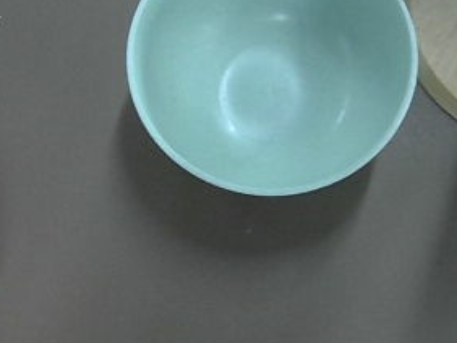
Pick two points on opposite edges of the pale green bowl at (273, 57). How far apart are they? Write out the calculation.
True size ≈ 13.4 cm
Opposite edges: (127, 59), (417, 59)
Apparent size = 417 − 127 = 290 px
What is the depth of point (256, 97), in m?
0.390
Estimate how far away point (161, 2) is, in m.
0.360
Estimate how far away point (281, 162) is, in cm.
37.3
